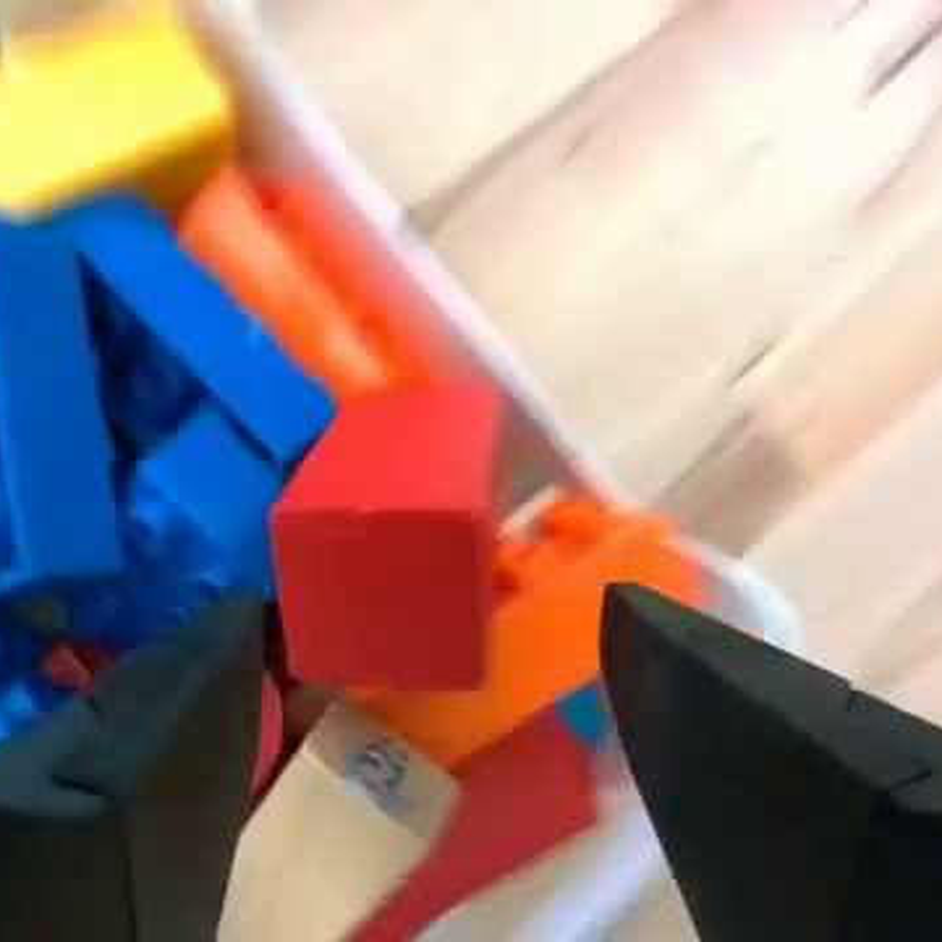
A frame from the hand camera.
### how much distance between gripper fingers and the blue brick @ (208, 344)
I need it in inches.
3.1 inches

### Align with the blue block @ (6, 430): left or right?
Left

### Please report the left/right offset of the red block @ (383, 519) from the gripper. I need it in inches.
0.2 inches to the left

### How much should the hand move up or down, in its own frame, to line up with the blue block @ (6, 430) in inches?
0.7 inches up

